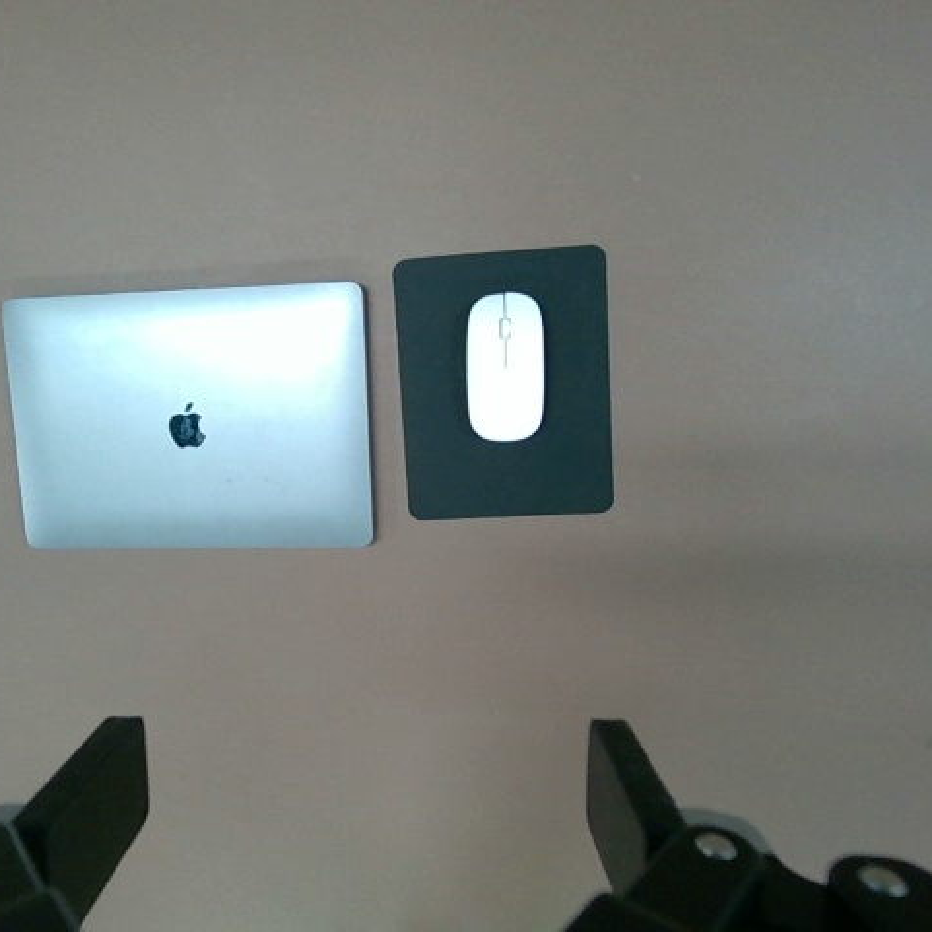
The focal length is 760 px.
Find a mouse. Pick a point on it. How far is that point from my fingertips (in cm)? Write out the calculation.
Where the fingertips would meet: at (366, 758), depth ≈ 16.4 cm
Mouse: at (505, 321), depth ≈ 58.2 cm
Ahead = object depth - fingertip depth = 58.2 - 16.4 = 41.8 cm
Right of the fingertips ≈ 8.1 cm
Down from the fingertips ≈ -18.1 cm
Total distance = sqrt(ahead^2 + right^2 + down^2) = sqrt(41.8^2 + 8.1^2 + (-18.1)^2) = 46.3 cm
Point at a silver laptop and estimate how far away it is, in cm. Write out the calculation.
Location: (185, 418)
Opposite edges: (14, 428), (367, 413)
Size in pixels = sqrt((367 - 14)^2 + (428 - 413)^2) = 353 px
True size ≈ 30.4 cm
Distance = focal length * true size / size in pixels = 760 * 30.4 / 353 = 65.5 cm
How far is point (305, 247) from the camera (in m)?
0.594
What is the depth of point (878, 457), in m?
0.577
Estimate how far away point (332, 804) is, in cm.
66.3
